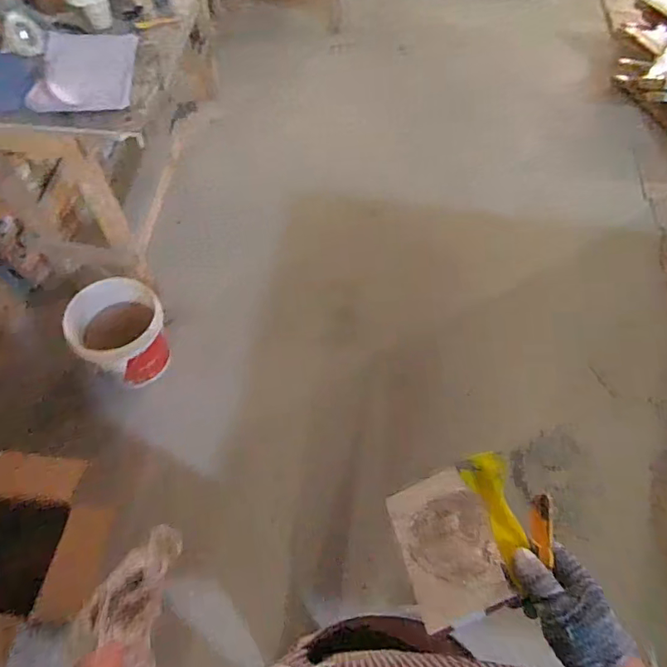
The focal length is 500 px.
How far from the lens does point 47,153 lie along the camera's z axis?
1557 mm

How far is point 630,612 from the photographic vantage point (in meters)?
1.364

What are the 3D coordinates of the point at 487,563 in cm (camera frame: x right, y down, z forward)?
(15.0, 22.5, 48.8)

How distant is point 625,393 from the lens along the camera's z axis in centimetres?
171.5

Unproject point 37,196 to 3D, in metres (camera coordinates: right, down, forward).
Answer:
(-0.891, -0.411, 1.496)

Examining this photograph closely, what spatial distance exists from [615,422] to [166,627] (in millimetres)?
1486

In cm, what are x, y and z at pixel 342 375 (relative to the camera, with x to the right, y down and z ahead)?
(3.8, 18.4, 216.1)

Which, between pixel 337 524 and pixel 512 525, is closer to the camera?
pixel 512 525

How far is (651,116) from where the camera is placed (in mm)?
2221

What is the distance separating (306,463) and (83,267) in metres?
1.000

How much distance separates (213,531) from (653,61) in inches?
95.52

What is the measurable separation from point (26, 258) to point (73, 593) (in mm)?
995

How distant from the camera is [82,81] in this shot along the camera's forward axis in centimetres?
118.6

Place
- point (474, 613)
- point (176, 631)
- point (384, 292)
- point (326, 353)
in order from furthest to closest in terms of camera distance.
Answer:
point (384, 292), point (326, 353), point (176, 631), point (474, 613)

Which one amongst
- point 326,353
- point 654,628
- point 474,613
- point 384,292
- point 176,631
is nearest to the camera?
point 474,613

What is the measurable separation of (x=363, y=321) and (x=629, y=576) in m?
1.399

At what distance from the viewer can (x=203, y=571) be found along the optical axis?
1267mm

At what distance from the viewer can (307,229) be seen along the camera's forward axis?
2320mm

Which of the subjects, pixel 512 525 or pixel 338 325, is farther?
pixel 338 325

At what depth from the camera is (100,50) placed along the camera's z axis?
50.07 inches

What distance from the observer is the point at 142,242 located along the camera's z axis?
1634 millimetres

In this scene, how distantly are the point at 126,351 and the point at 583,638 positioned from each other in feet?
4.423

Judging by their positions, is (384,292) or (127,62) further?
(384,292)
